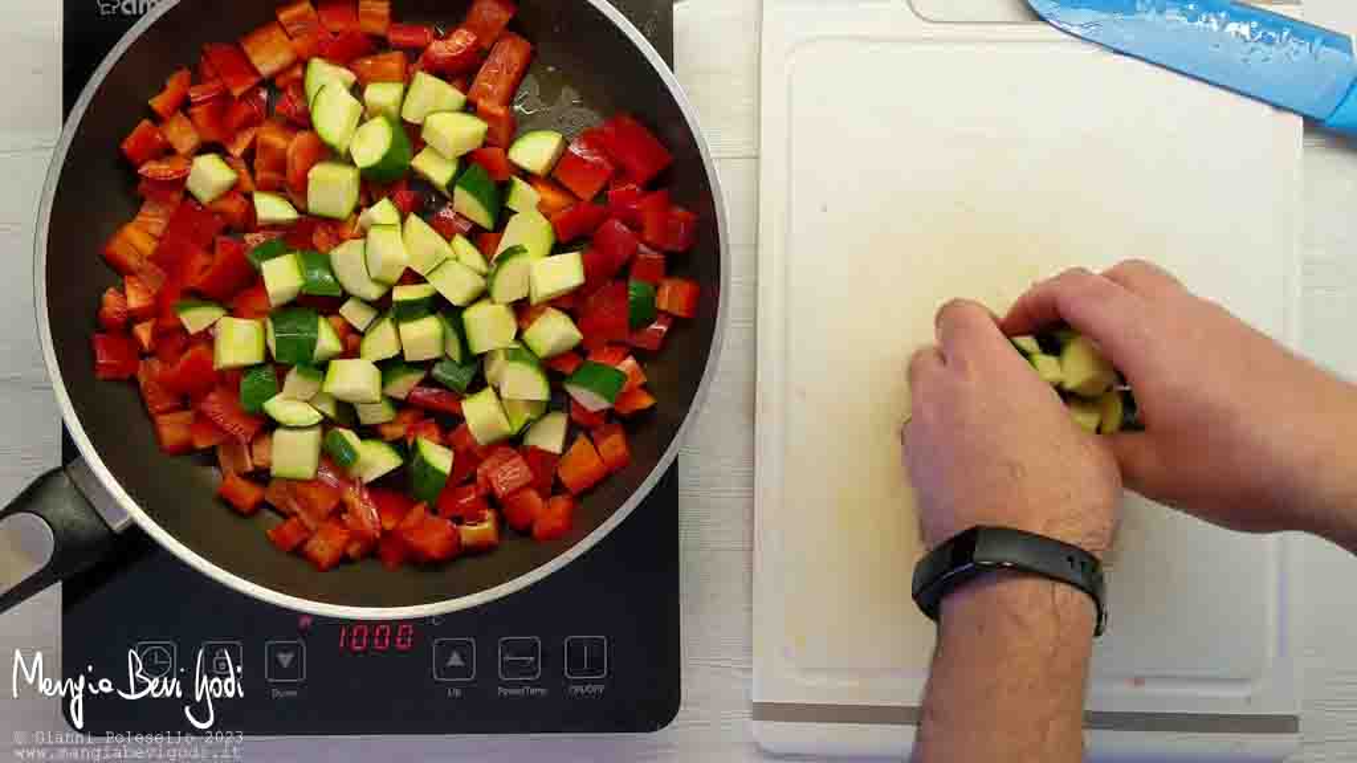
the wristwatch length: 2.8 in
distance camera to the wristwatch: 23.6 in
